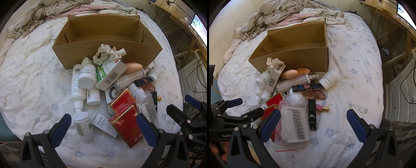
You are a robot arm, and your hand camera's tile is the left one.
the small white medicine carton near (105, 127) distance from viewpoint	6.3 inches
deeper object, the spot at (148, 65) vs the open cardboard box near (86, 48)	the spot at (148, 65)
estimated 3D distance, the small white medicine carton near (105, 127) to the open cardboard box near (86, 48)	6.9 inches
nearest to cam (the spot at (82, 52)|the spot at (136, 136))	the spot at (136, 136)
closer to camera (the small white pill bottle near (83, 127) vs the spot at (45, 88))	the small white pill bottle near (83, 127)
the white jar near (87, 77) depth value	5.9 inches
